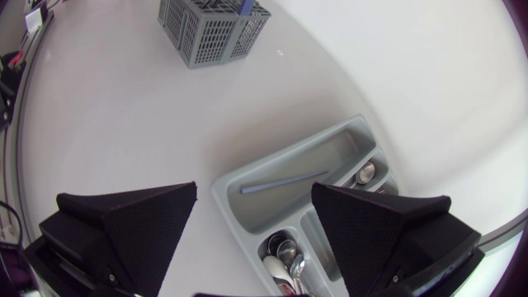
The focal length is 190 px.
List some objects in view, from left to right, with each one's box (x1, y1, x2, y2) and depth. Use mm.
1. gray cutlery basket: [158, 0, 271, 68]; 264 mm
2. gray cutlery tray: [212, 115, 398, 297]; 378 mm
3. metal spoon: [262, 256, 293, 286]; 201 mm
4. metal spoon: [276, 239, 297, 267]; 212 mm
5. metal spoon: [290, 253, 305, 295]; 207 mm
6. metal spoon: [350, 162, 375, 188]; 350 mm

